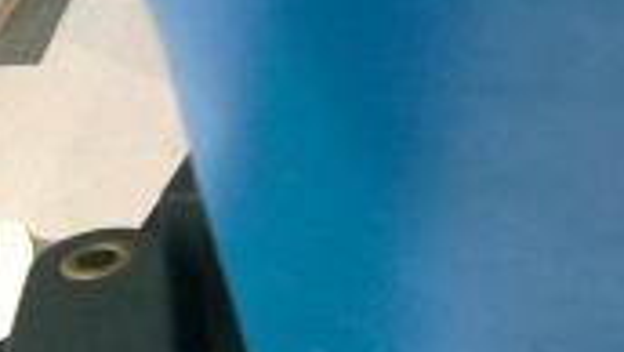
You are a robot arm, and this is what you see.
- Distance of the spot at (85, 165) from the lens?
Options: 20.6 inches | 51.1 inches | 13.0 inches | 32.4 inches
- 51.1 inches
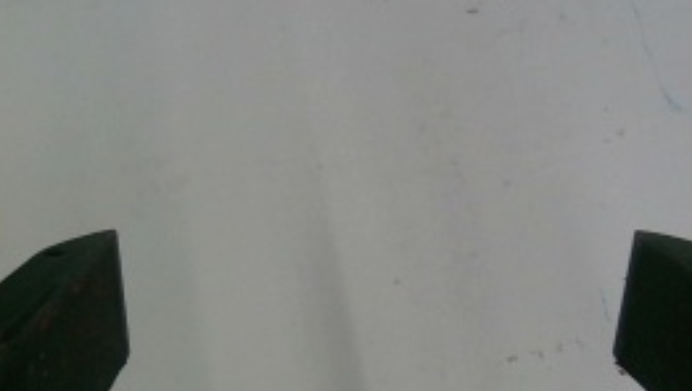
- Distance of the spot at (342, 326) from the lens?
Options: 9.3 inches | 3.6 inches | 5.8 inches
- 9.3 inches
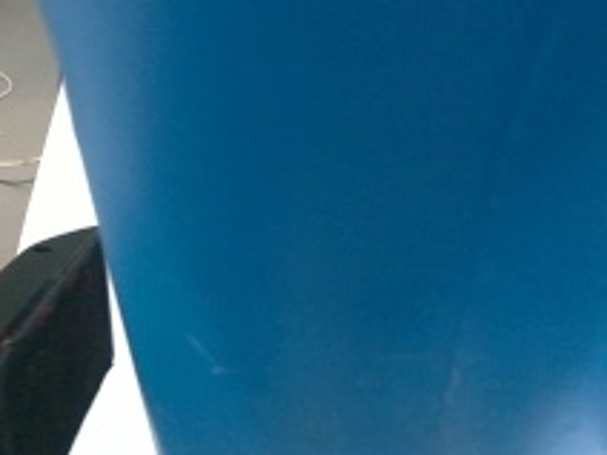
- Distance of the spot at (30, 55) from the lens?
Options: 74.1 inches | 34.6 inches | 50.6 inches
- 74.1 inches
